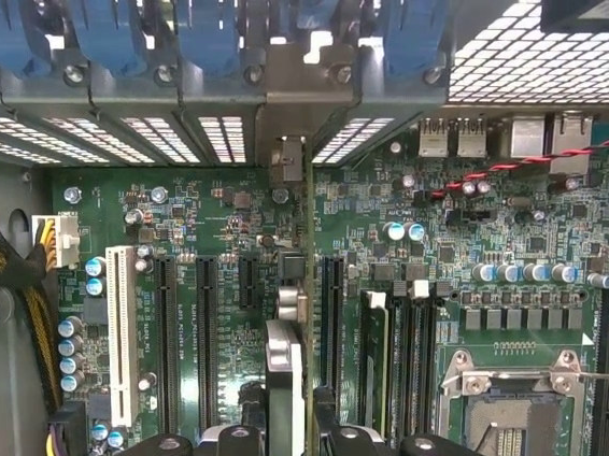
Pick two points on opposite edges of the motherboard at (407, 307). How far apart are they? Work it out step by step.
Physical size ≈ 27.6 cm
Edge pixels: (59, 282), (601, 322)
Apparent size = √((601 - 59)² + (322 - 282)²) = 543 px
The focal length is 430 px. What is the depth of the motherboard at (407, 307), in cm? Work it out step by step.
Distance from the camera = focal length × physical size / apparent size = 430 × 27.6 / 543 = 21.9 cm
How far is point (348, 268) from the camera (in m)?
0.210
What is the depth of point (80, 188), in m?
0.204
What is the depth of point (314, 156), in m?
0.175
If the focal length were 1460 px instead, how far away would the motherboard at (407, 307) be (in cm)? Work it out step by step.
Distance from the camera = focal length × physical size / apparent size = 1460 × 27.6 / 543 = 74.2 cm
